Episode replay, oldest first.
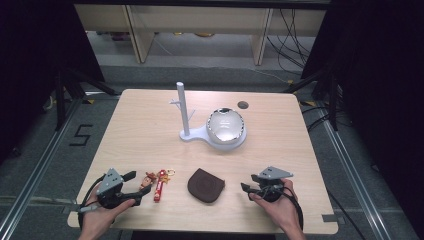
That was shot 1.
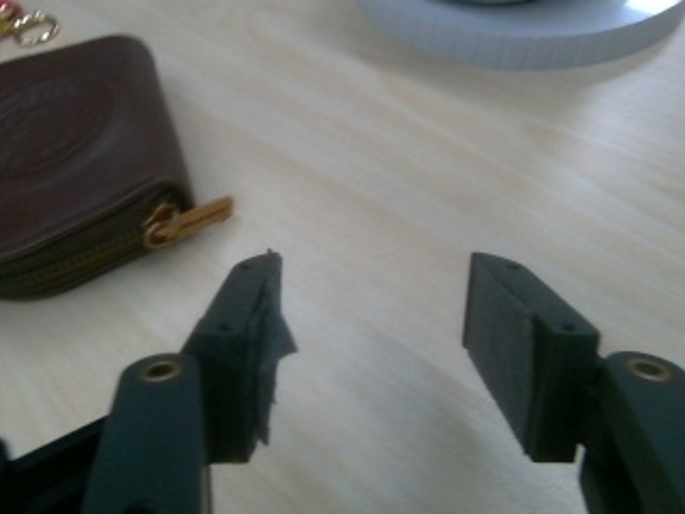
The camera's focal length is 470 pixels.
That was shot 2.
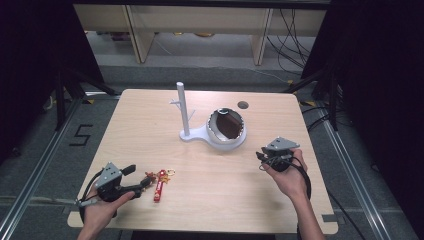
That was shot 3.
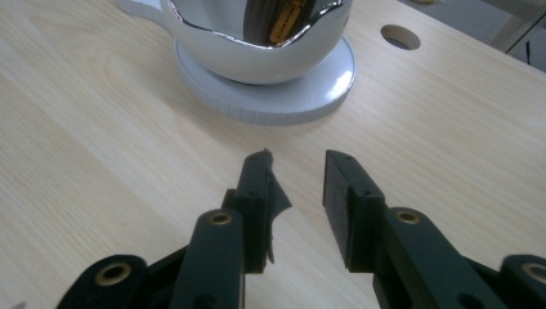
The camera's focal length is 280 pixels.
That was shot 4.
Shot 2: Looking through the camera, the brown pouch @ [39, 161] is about 145 mm away.
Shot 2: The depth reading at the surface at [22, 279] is 138 mm.
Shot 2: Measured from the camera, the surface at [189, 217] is 152 mm away.
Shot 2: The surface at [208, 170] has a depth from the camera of 181 mm.
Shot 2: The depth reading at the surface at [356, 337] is 138 mm.
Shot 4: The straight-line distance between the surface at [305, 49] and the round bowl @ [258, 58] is 31 mm.
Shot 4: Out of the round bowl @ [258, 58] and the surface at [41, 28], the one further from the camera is the surface at [41, 28].
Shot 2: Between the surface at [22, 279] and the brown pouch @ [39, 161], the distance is 38 mm.
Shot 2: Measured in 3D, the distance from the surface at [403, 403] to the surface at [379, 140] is 103 mm.
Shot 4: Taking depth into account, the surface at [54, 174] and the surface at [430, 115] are 303 mm apart.
